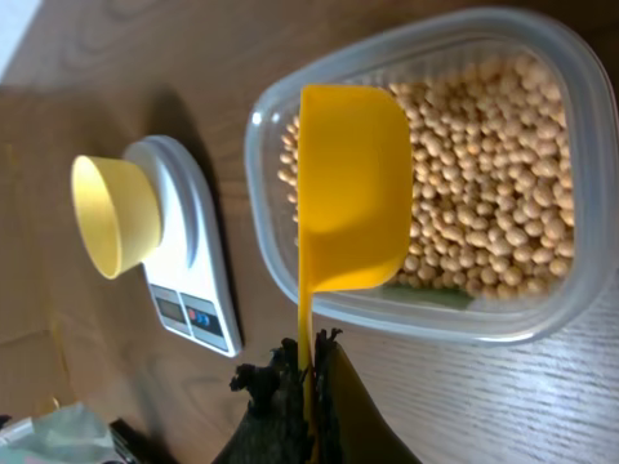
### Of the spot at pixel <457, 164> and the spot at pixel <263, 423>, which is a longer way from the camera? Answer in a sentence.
The spot at pixel <457, 164> is more distant.

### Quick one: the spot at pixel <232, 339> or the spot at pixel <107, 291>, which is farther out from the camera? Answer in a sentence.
The spot at pixel <107, 291> is further away.

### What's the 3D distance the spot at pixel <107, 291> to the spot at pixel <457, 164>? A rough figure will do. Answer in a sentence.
I get 65 centimetres.

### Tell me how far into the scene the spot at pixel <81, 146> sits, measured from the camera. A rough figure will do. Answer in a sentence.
Its depth is about 62 centimetres.

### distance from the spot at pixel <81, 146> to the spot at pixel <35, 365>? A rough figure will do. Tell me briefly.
Looks like 71 centimetres.

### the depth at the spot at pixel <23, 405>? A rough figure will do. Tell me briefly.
101 centimetres from the camera.

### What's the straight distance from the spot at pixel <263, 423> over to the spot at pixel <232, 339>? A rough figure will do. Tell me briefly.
Estimated: 34 centimetres.

